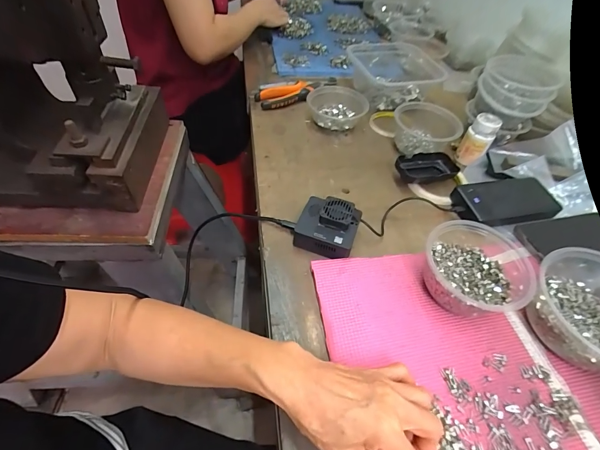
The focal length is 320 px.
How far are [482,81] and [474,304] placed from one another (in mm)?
418

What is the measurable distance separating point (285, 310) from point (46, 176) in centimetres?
37.1

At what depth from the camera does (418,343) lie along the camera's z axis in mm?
351

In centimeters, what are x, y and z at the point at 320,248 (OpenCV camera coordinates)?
(2.7, 3.1, 41.3)

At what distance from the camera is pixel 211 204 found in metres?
0.806

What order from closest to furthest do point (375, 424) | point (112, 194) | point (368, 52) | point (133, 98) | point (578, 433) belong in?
point (375, 424) < point (578, 433) < point (112, 194) < point (133, 98) < point (368, 52)

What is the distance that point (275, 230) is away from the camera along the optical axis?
447 millimetres

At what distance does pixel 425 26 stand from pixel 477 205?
67.2 centimetres

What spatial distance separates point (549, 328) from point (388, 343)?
17.0cm

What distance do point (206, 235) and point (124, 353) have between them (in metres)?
0.691

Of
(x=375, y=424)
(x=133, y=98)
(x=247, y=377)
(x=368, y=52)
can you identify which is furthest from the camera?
(x=368, y=52)

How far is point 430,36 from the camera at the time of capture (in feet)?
2.657

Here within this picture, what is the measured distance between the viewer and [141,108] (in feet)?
1.716

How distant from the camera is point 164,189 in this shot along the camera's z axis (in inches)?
21.36

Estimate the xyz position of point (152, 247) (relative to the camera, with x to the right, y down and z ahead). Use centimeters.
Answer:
(-22.4, 3.4, 48.6)

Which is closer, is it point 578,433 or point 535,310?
point 578,433

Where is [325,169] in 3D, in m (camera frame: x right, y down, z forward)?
(0.042, -0.092, 0.528)

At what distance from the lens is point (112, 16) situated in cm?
75.0

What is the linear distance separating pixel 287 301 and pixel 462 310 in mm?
196

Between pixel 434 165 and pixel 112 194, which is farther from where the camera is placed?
pixel 434 165

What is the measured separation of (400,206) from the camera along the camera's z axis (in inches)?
19.21

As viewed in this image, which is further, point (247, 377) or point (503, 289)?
point (503, 289)

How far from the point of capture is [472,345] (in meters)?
0.355
